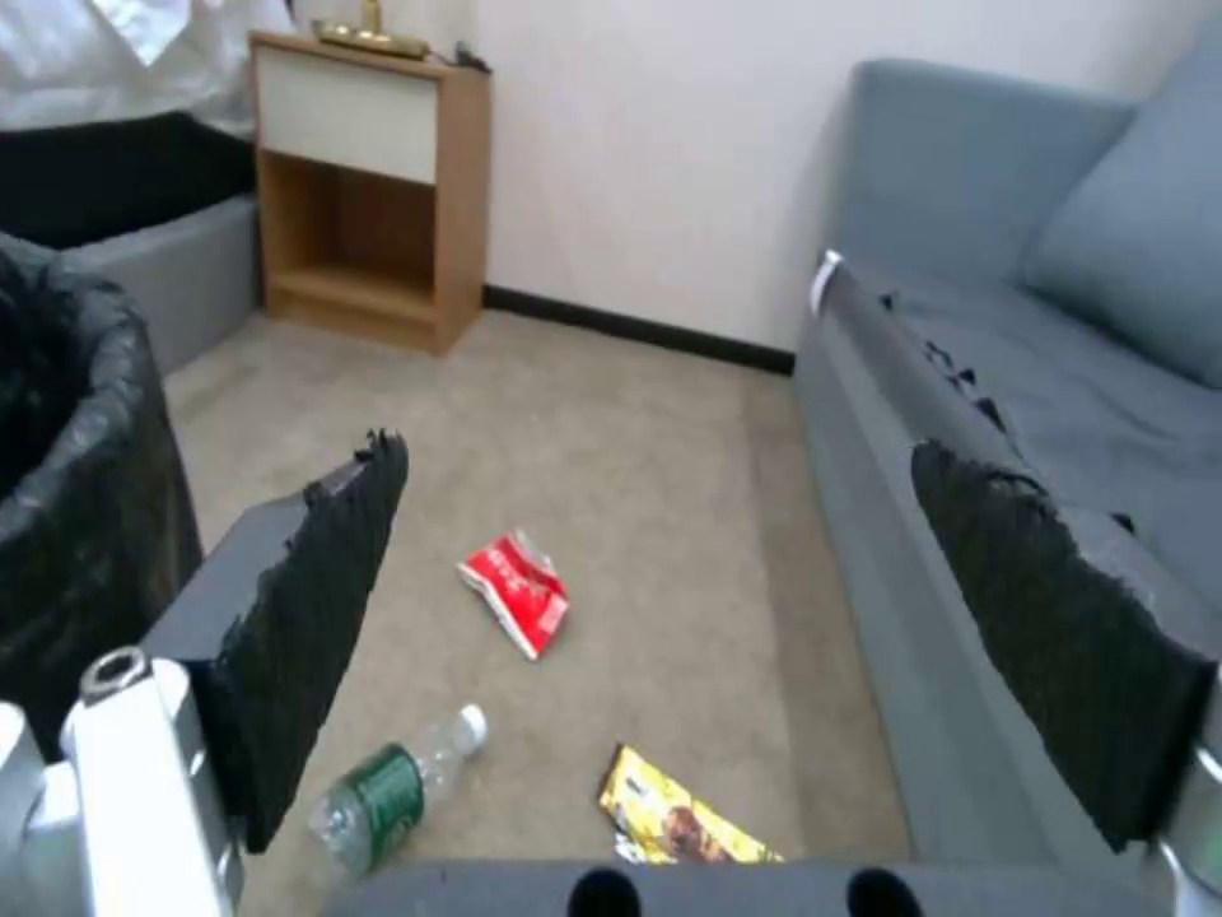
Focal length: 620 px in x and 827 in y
- What is the length of the red-and-white packet near (516, 610) at its widest or tallest, whichever is longer in mm?
= 151
- Determine whether the gold wrapper near (675, 820) or the red-and-white packet near (516, 610) is closer to the camera.
= gold wrapper
- How far is the red-and-white packet near (516, 610) located from the gold wrapper near (675, 820) in mm?
= 283
